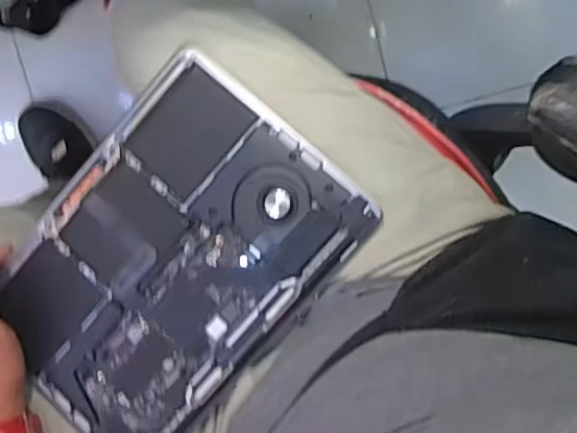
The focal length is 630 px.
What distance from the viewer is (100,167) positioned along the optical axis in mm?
514

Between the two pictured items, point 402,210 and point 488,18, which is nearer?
point 402,210

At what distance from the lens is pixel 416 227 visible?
0.510m

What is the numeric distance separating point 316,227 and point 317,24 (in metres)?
0.650

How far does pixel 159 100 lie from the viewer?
0.506 m

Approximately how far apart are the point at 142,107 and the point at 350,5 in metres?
0.648

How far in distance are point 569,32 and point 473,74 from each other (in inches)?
6.24

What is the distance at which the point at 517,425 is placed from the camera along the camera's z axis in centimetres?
32.0

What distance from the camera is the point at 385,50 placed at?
3.697ft

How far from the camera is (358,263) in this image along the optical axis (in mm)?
508

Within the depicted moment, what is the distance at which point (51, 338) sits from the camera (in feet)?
1.744

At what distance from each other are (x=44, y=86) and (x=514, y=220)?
86.0cm

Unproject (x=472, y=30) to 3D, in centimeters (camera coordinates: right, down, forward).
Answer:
(31.5, -32.2, 111.1)

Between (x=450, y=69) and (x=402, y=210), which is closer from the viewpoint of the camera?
(x=402, y=210)

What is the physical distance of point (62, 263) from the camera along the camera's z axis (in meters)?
0.521

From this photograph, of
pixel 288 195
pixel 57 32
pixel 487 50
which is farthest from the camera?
pixel 487 50

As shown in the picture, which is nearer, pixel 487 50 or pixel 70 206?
pixel 70 206

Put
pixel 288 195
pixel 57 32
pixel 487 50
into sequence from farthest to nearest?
pixel 487 50 → pixel 57 32 → pixel 288 195

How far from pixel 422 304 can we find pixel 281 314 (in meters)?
0.110

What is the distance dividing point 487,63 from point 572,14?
0.477 ft

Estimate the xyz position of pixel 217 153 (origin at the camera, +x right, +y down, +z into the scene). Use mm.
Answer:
(-57, -51, 504)

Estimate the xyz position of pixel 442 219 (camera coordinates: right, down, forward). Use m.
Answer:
(0.120, 0.001, 0.515)

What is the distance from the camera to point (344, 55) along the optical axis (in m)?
1.080
